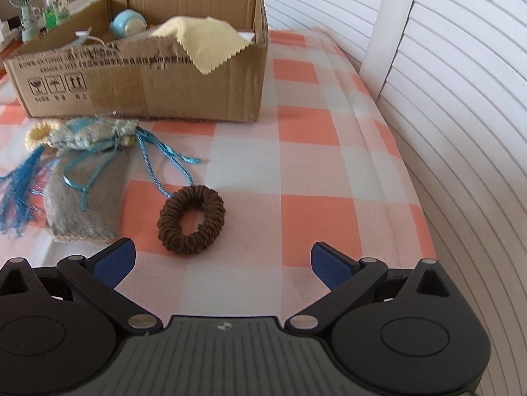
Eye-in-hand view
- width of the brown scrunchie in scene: 3.9 cm.
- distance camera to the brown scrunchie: 17.6 cm.
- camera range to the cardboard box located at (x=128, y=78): 20.3 cm.
